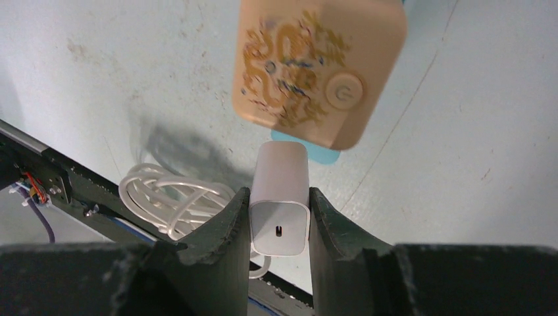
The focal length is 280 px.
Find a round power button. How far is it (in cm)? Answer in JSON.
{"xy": [343, 88], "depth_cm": 9.8}
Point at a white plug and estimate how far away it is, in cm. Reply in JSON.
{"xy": [279, 195], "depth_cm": 11.9}
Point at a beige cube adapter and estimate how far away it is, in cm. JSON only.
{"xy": [318, 47], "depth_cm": 9.3}
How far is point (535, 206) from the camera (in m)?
0.186
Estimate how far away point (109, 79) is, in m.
0.266
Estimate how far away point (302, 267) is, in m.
0.313
